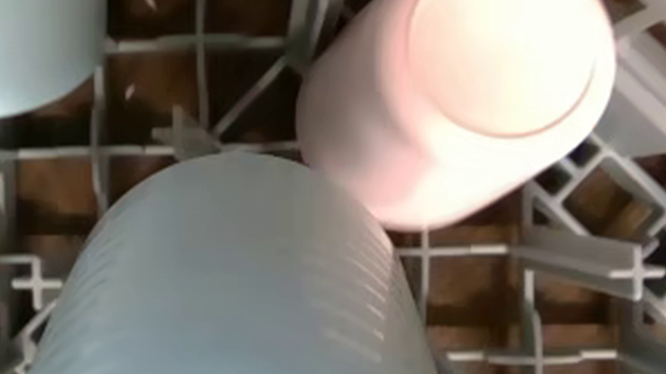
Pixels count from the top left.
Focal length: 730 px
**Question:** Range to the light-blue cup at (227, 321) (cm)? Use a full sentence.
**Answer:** Measured from the camera, the light-blue cup at (227, 321) is 8.4 cm away.

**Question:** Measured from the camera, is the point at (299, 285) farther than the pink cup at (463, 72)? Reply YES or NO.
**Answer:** NO.

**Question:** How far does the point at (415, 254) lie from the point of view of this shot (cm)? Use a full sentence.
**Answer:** Measured from the camera, the point at (415, 254) is 25.6 cm away.

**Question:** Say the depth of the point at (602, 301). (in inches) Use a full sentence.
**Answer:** The point at (602, 301) is at a depth of 11.0 in.

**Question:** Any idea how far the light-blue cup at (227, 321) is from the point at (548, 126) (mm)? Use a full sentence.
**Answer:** Going straight from the light-blue cup at (227, 321) to the point at (548, 126) covers 109 mm.

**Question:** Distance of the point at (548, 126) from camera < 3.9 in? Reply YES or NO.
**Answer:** NO.

